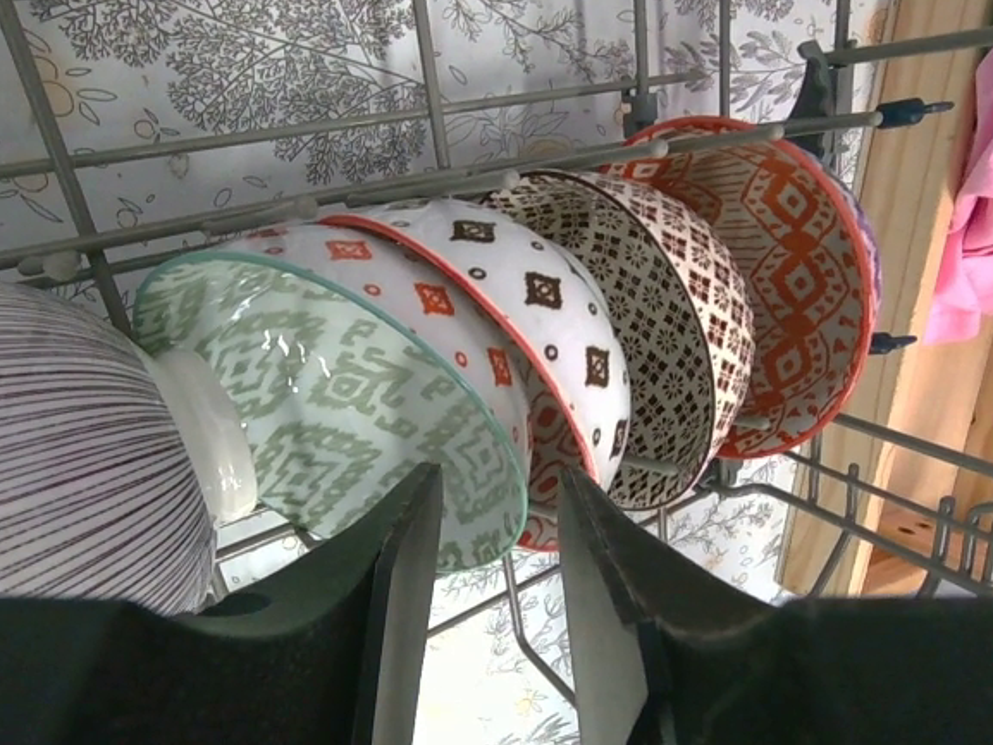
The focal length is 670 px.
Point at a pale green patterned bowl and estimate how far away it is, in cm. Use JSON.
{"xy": [346, 400], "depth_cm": 23.2}
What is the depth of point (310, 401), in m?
0.230
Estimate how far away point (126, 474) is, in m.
0.131
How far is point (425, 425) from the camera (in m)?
0.230
